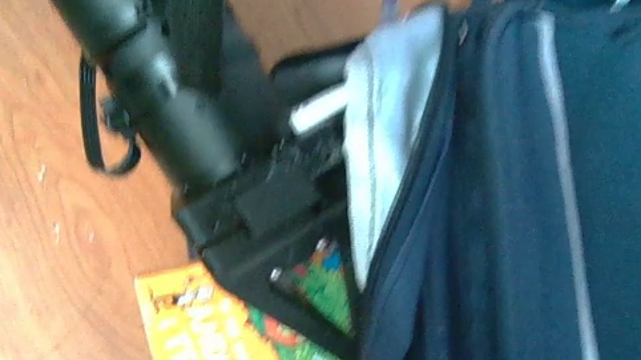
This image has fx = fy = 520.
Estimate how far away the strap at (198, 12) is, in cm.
15.4
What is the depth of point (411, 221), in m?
0.165
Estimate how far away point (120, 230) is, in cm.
31.0
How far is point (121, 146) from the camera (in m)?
0.318
